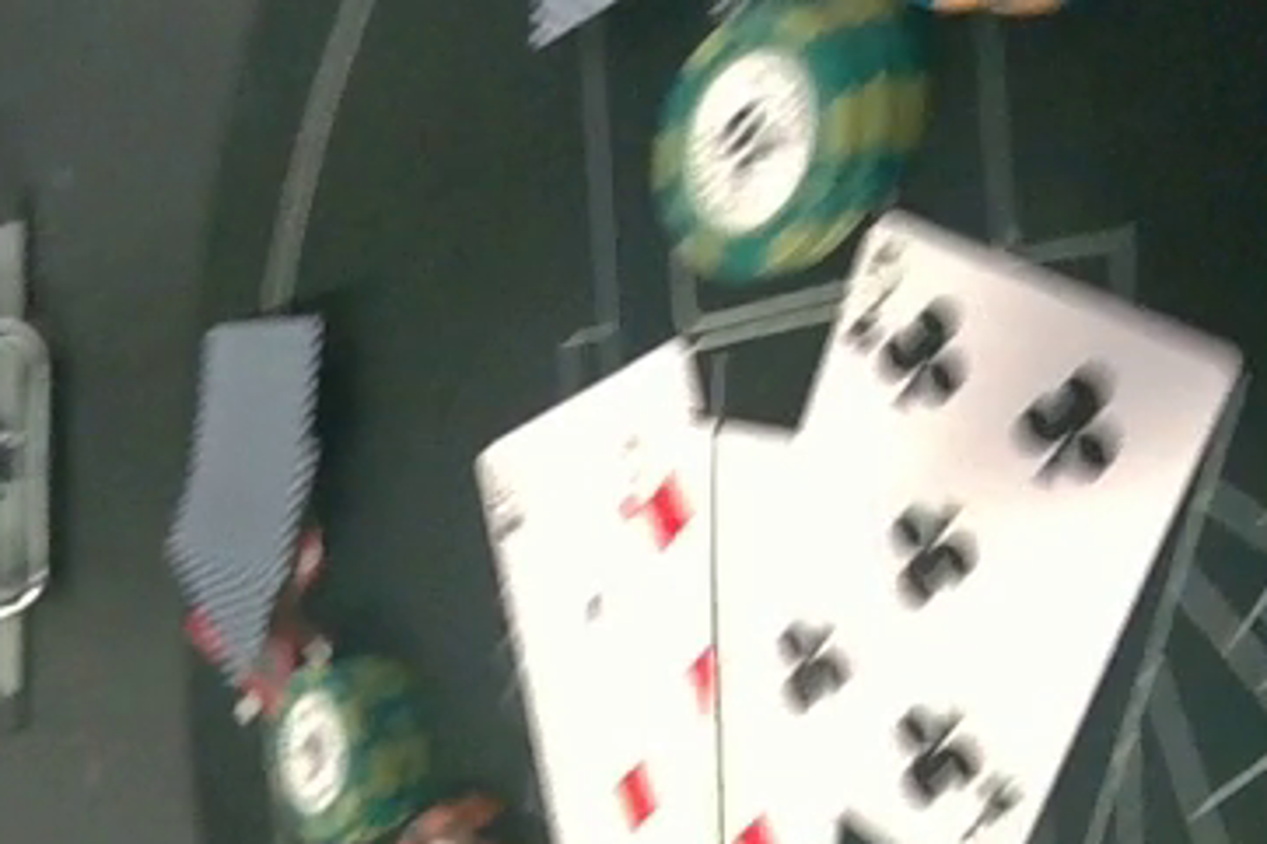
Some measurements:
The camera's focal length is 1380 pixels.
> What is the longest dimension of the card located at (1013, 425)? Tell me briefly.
I'd put the card located at (1013, 425) at 82 millimetres.
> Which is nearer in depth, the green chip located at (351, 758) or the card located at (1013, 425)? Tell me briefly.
The card is closest.
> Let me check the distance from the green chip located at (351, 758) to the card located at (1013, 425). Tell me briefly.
Roughly 169 millimetres in a straight line.
